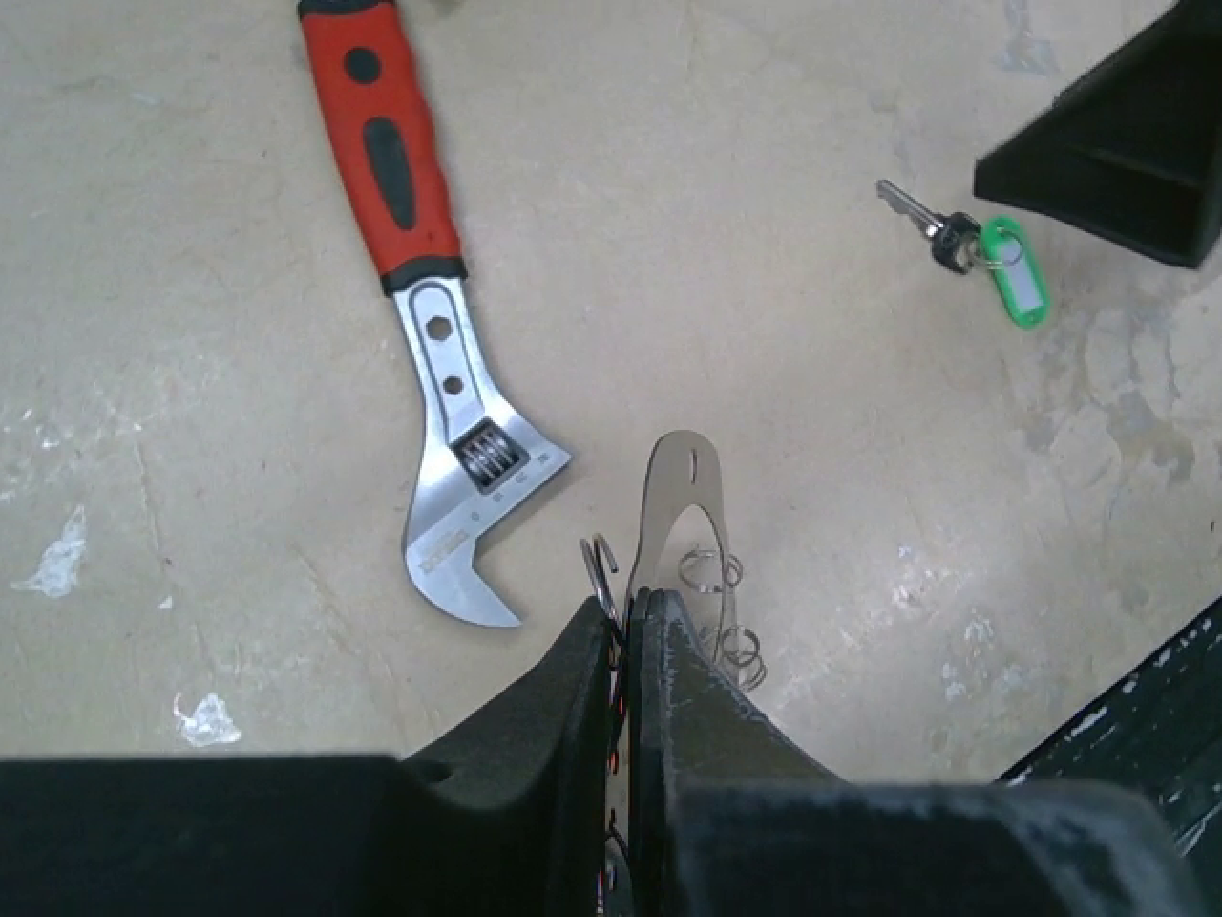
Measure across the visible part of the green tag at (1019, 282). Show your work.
Actual size ≈ 4.9 cm
Endpoints: (990, 219), (1038, 324)
Size in pixels = √((1038 − 990)² + (324 − 219)²) = 115 px
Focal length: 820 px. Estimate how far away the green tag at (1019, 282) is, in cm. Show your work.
Depth = focal length × actual size ÷ size in pixels = 820 × 4.9 ÷ 115 = 34.9 cm
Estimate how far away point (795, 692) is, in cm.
30.9
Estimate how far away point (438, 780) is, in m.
0.065
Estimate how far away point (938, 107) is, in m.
0.349
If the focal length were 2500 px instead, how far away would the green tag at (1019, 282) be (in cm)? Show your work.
Depth = focal length × actual size ÷ size in pixels = 2500 × 4.9 ÷ 115 = 106.5 cm
